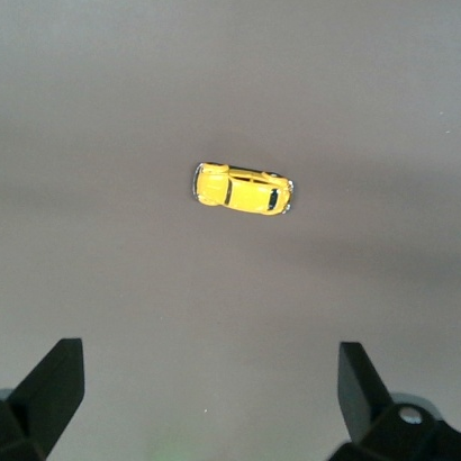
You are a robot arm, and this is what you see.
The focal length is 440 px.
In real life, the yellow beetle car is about 11.1cm long.
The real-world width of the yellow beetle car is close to 4.5cm.
